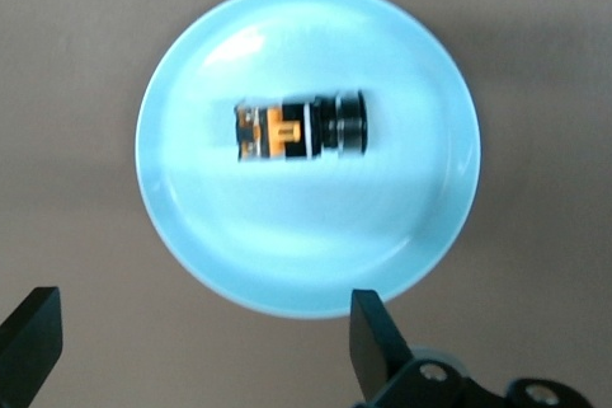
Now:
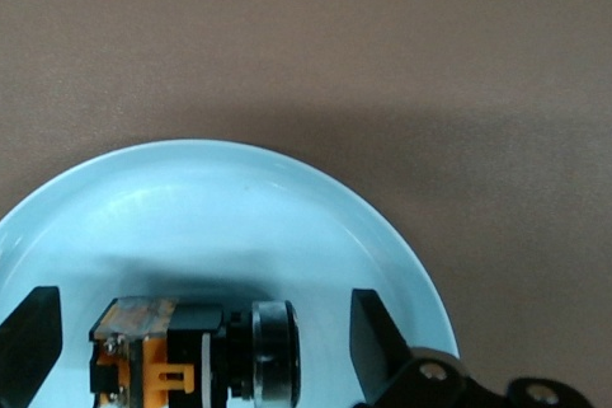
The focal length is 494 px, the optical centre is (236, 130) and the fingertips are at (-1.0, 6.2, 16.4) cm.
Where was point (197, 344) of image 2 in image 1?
[301, 111]
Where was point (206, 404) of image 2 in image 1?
[308, 148]
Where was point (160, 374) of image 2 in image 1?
[279, 130]
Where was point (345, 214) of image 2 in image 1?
[409, 38]
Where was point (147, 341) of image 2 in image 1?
[270, 110]
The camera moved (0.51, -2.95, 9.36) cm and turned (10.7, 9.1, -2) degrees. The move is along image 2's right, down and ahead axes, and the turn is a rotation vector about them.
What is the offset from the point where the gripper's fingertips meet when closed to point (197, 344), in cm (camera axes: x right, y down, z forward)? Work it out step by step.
In image 1: (301, 111)
Lens distortion: small
Without the rotation = (301, 111) rotated by (-10.7, -9.1, 2) degrees = (221, 205)
Disparity in y = 205 - 344 = -139 px
Pixels from centre = 205 - 130 = 75 px
Depth = (focal length × move down - pixels from centre × move ahead) / disparity = (494 × (-2.95) - 75 × 9.36) / (-139) = (-1457.3 - 702) / (-139) = -2159.3 / (-139) = 15.5 cm
Right of the camera = (x - centre x) × depth / focal length = (197 - 236) × 15.5 / 494 = -1.2 cm
Down from the camera = (y - centre y) × depth / focal length = (344 - 130) × 15.5 / 494 = 6.7 cm
Offset = (right, down, depth) - fingertips = (-1.2, 6.7, 15.5) - (-1.0, 6.2, 16.4) = (-0.2, 0.5, -0.9) cm
Would closing now pinch that exact spot? yes
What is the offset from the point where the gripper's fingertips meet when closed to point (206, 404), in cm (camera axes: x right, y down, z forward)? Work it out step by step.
In image 1: (308, 148)
Lens distortion: small
Without the rotation = (308, 148) rotated by (-10.7, -9.1, 2) degrees = (227, 243)
Disparity in y = 243 - 404 = -161 px
Pixels from centre = 243 - 130 = 113 px
Depth = (focal length × move down - pixels from centre × move ahead) / disparity = (494 × (-2.95) - 113 × 9.36) / (-161) = (-1457.3 - 1057.68) / (-161) = -2514.98 / (-161) = 15.6 cm
Right of the camera = (x - centre x) × depth / focal length = (206 - 236) × 15.6 / 494 = -0.9 cm
Down from the camera = (y - centre y) × depth / focal length = (404 - 130) × 15.6 / 494 = 8.7 cm
Offset = (right, down, depth) - fingertips = (-0.9, 8.7, 15.6) - (-1.0, 6.2, 16.4) = (0.1, 2.5, -0.8) cm
Would closing now pinch that exact spot? no
